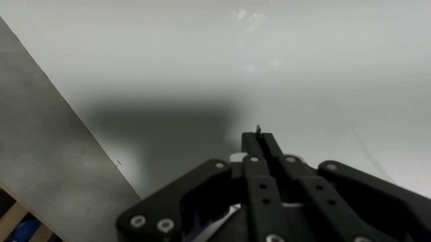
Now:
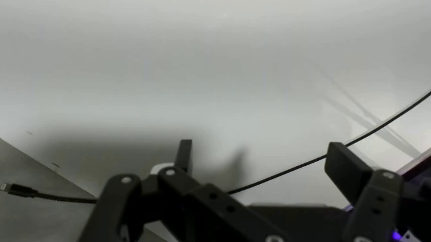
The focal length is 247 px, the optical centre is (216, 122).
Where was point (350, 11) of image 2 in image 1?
[390, 119]
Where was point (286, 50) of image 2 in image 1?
[321, 134]
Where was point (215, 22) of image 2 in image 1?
[267, 101]
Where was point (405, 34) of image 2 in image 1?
out of view
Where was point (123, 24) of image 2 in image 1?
[198, 87]
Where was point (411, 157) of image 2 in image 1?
out of view
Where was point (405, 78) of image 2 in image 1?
out of view
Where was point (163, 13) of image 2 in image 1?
[229, 87]
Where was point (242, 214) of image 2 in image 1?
on the gripper
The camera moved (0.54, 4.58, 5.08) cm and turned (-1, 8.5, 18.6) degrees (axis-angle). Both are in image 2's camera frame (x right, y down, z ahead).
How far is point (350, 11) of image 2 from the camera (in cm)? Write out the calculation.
Same point in image 1: (390, 119)
Lens distortion: small
Corrected for the turn = (390, 119) rotated by (1, -8.5, -18.6) degrees = (331, 70)
Disparity in y = 70 - 11 = 59 px
Pixels from centre = 70 - 122 = -52 px
Depth = (focal length * move down - pixels from centre * move ahead) / disparity = (247 * 4.58 - (-52) * 5.08) / 59 = (1131.26 - (-264.16)) / 59 = 1395.42 / 59 = 23.7 cm
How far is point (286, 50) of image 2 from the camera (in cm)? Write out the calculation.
Same point in image 1: (321, 134)
Lens distortion: small
Corrected for the turn = (321, 134) rotated by (1, -8.5, -18.6) degrees = (278, 103)
Disparity in y = 103 - 50 = 53 px
Pixels from centre = 103 - 122 = -19 px
Depth = (focal length * move down - pixels from centre * move ahead) / disparity = (247 * 4.58 - (-19) * 5.08) / 53 = (1131.26 - (-96.52)) / 53 = 1227.78 / 53 = 23.2 cm
